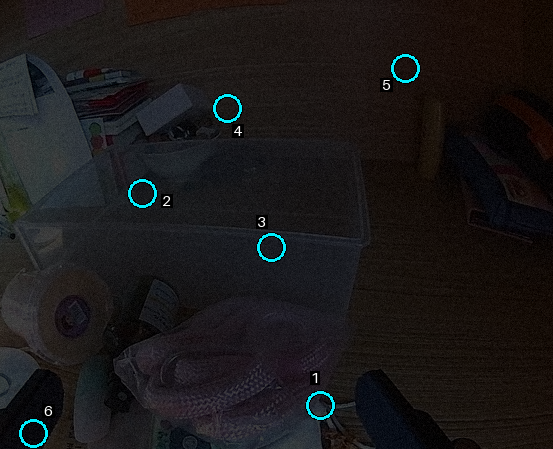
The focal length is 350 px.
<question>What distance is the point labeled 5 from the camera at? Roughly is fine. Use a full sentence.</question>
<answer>Relative to the camera, the point labeled 5 sits at a depth of 39 centimeters.</answer>
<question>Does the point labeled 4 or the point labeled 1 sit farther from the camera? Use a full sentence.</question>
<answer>Comparing the point labeled 1 and the point labeled 4, the more distant object is the point labeled 4.</answer>
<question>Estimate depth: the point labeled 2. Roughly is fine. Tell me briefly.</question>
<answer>The point labeled 2 is at a depth of 39 centimeters.</answer>
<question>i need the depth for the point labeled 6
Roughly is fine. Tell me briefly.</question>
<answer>The point labeled 6 is at a depth of 6 centimeters.</answer>
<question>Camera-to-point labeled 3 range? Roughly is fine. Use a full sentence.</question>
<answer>From the look of it, the point labeled 3 is 19 centimeters from the camera.</answer>
